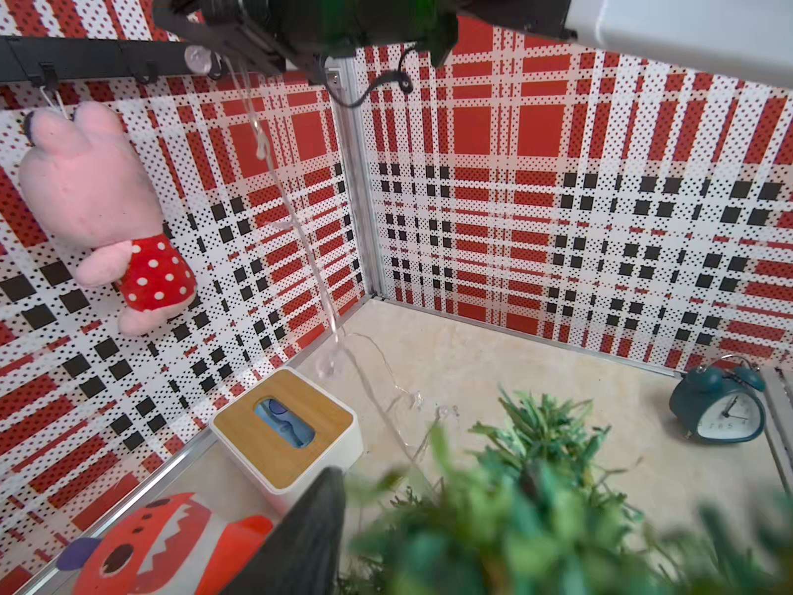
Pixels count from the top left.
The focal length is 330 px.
Determine the axial distance between the fingertips and the tissue box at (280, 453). Reply in plain English.
Something like 0.219 meters.

How far does the hand need to go straight ahead to be even with the pink plush toy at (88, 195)? Reply in plain English.
Approx. 0.234 meters.

Does the end effector need a leftward or rightward shift to align with the tissue box? Reply in plain English.
Left for the tissue box.

How far must I translate sideways so my jaws align with the pink plush toy? Reply in plain English.
0.297 meters to the left, roughly.

